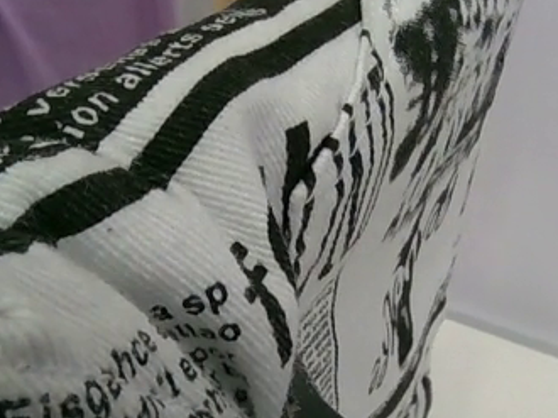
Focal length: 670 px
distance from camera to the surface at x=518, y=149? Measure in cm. The surface at x=518, y=149 sits about 55.5cm away.
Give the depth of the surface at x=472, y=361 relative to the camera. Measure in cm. The depth is 58.1cm.
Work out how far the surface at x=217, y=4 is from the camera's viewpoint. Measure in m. About 0.286m from the camera.
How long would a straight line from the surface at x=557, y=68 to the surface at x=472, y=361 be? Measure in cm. Best guess: 25.3cm.
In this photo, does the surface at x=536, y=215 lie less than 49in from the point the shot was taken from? yes
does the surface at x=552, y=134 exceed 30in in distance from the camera no
